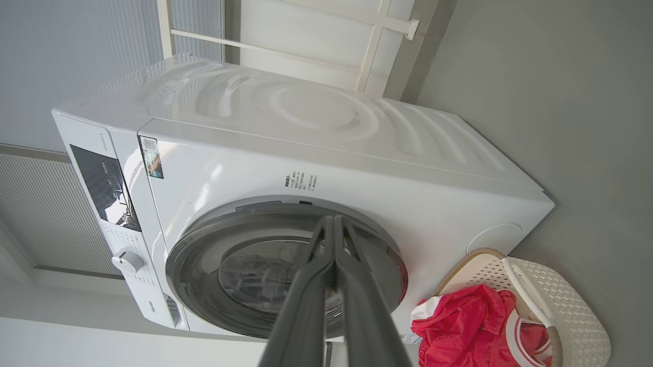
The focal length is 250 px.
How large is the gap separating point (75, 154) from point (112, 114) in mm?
86

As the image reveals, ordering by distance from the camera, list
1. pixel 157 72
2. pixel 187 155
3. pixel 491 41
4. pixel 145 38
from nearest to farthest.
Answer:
pixel 187 155
pixel 157 72
pixel 491 41
pixel 145 38

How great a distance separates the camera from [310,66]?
1.176 metres

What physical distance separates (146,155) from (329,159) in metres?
0.272

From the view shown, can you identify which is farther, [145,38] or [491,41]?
[145,38]

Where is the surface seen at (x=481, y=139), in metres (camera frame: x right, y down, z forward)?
(0.382, -0.106, 0.610)

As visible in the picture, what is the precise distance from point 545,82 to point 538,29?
136 millimetres

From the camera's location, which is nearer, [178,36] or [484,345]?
[484,345]

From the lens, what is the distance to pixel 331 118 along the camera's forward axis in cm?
51.8

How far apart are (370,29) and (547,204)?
996 mm

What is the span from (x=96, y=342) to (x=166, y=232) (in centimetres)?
187.4

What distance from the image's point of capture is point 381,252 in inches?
17.31

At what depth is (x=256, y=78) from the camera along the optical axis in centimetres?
62.2

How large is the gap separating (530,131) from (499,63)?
22.9 centimetres

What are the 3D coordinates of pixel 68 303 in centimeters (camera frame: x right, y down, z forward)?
(-181.3, 84.9, 166.6)

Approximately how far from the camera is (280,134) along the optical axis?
1.364 ft

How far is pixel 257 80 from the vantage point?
24.32 inches

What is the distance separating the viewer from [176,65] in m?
0.588

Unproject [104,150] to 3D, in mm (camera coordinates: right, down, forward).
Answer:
(-330, -49, 362)

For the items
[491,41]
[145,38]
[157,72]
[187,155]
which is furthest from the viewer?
[145,38]

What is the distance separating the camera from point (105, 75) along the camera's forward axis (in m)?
1.108

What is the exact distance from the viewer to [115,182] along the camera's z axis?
395 millimetres

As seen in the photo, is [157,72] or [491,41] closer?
[157,72]
